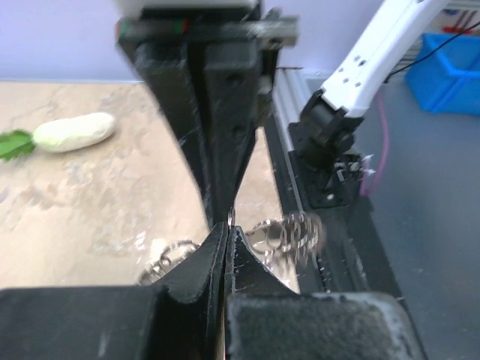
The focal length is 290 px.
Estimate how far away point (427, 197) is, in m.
0.538
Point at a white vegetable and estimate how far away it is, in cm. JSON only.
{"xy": [62, 135], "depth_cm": 47.5}
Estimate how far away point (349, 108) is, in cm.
40.4
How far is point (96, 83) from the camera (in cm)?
62.2
